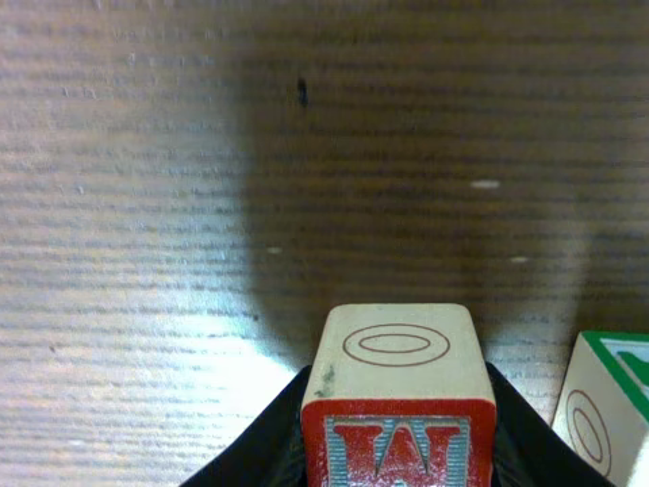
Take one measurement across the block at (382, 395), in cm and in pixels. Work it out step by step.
True size ≈ 3.0 cm
Endpoints: (304, 395), (492, 395)
Size in pixels = 492 - 304 = 188 px
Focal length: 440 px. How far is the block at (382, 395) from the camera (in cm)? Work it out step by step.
Distance from the camera = focal length × true size / size in pixels = 440 × 3.0 / 188 = 7.0 cm
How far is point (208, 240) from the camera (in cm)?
8.9
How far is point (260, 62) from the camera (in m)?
0.08
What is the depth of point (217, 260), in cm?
9.0
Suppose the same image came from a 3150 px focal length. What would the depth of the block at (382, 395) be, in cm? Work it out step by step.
Distance from the camera = focal length × true size / size in pixels = 3150 × 3.0 / 188 = 50.3 cm
